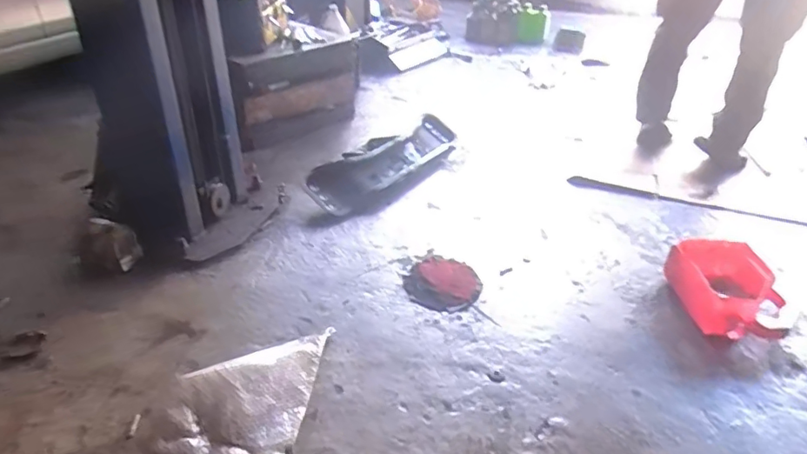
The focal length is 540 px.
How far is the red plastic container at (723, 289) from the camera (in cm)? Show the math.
Opposite edges: (670, 249), (795, 320)
Real size ≈ 33.1 cm
Size in pixels = √((795 - 670)² + (320 - 249)²) = 144 px
Distance from the camera = focal length × real size / size in pixels = 540 × 33.1 / 144 = 124.1 cm
